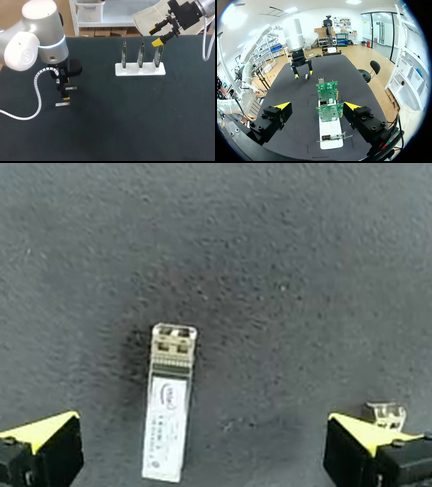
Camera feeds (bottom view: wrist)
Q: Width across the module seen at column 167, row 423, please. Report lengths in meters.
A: 0.014 meters.
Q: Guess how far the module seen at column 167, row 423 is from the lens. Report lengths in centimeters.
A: 10.6 centimeters.
